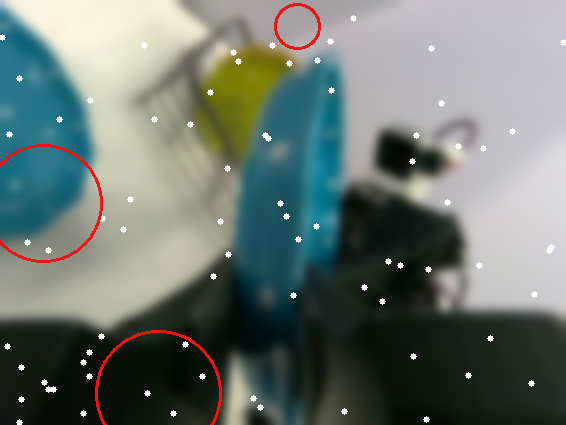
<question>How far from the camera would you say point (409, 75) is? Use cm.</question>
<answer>80.7cm</answer>
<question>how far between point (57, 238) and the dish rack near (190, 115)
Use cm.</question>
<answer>31.2cm</answer>
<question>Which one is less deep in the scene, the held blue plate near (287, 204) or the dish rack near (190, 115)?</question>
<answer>the held blue plate</answer>
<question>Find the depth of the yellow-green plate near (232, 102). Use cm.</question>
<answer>55.5cm</answer>
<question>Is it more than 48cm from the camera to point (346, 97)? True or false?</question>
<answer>true</answer>
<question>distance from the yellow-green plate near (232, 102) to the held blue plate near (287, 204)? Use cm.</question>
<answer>48.9cm</answer>
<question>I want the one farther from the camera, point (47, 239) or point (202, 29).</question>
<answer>point (202, 29)</answer>
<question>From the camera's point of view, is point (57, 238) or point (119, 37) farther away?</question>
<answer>point (119, 37)</answer>
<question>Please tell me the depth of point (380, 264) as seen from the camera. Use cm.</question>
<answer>24.1cm</answer>
